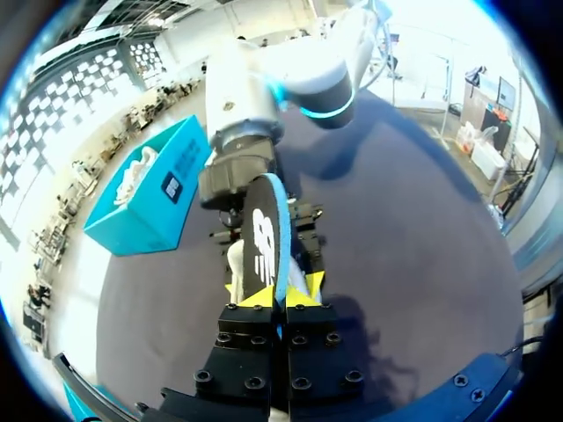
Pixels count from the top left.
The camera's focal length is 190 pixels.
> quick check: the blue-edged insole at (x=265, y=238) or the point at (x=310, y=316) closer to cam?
point at (x=310, y=316)
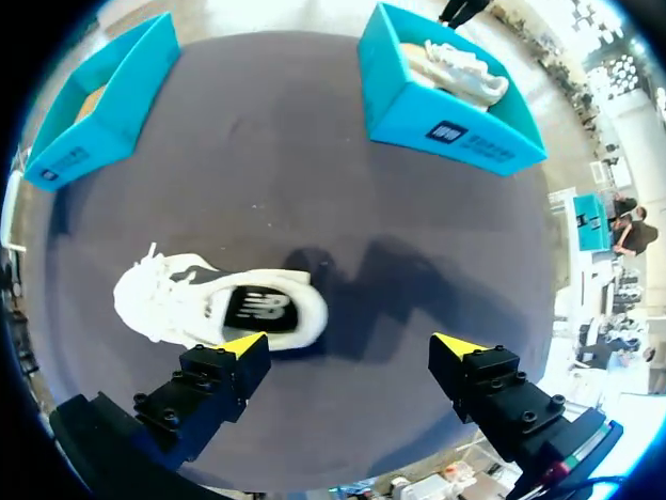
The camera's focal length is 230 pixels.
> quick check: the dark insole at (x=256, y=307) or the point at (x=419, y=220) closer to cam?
dark insole at (x=256, y=307)
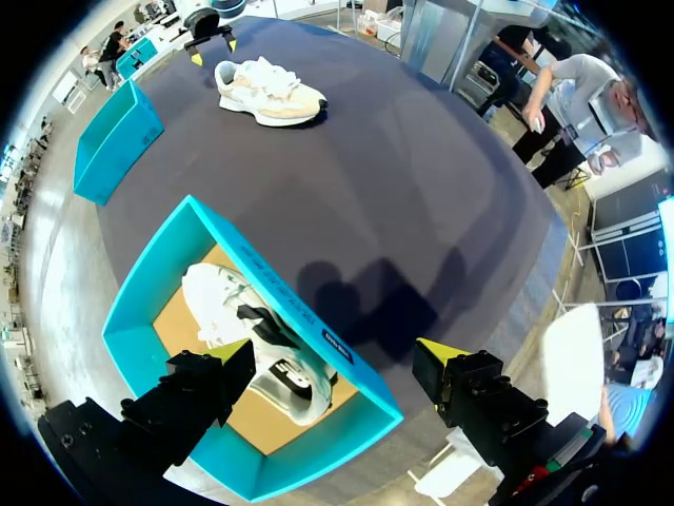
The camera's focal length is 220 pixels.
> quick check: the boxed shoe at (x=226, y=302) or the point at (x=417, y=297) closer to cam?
boxed shoe at (x=226, y=302)
